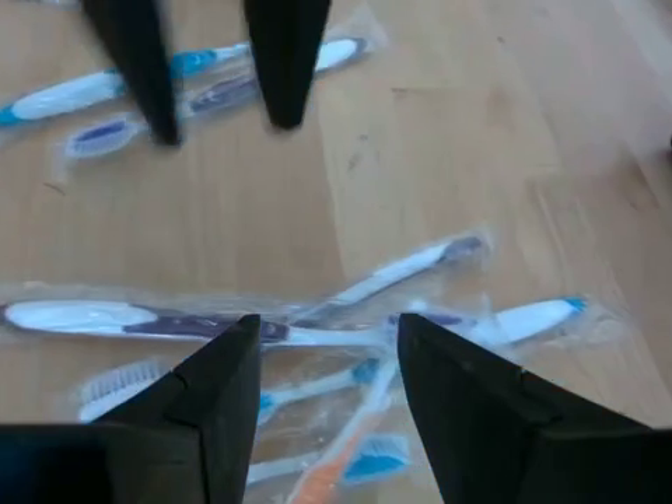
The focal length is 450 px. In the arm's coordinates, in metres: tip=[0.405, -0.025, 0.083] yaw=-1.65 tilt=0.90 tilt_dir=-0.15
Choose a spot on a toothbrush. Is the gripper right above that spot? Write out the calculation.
Toothbrush: at (94, 88)
Where the gripper would land: (294, 403)
Error right in the picture ≈ -0.104 m
Error up in the picture ≈ 0.151 m
Picture right, in the arm's axes = (cos(yaw), sin(yaw)) = (cos(-1.65), sin(-1.65)) = (-0.079, -0.997)
Picture up, in the arm's axes = (-sin(yaw), cos(yaw)) = (0.997, -0.079)
Move = error right × picture right + error up × picture up = -0.104 × (-0.079, -0.997) + 0.151 × (0.997, -0.079) = (0.159, 0.092) m
Target = tip + move = (0.405, -0.025) + (0.159, 0.092) = (0.564, 0.067) m
Length of the move = √(0.159² + 0.092²) = 0.184 m
Lined up (within 0.02 m)? 0.184 ≥ 0.02, so no
